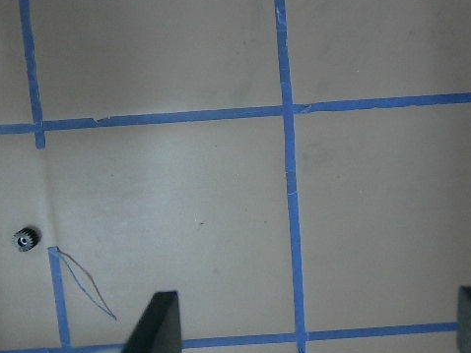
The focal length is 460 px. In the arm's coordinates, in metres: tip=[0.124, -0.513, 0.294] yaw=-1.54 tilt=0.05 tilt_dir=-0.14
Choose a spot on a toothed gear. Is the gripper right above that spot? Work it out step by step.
Toothed gear: pixel (27, 238)
Going straight down, the gripper lands at: (292, 175)
Gap right in the picture ≈ -0.266 m
Gap up in the picture ≈ -0.058 m
Picture right, in the arm's axes = (cos(yaw), sin(yaw)) = (cos(-1.54), sin(-1.54)) = (0.031, -1.000)
Picture up, in the arm's axes = (-sin(yaw), cos(yaw)) = (1.000, 0.031)
Move = gap right × picture right + gap up × picture up = -0.266 × (0.031, -1.000) + (-0.058) × (1.000, 0.031) = (-0.066, 0.264) m
Target = tip + move = (0.124, -0.513) + (-0.066, 0.264) = (0.058, -0.249) m
Length of the move = √((-0.066)² + 0.264²) = 0.272 m
Lined up (within 0.02 m)? 0.272 ≥ 0.02, so no
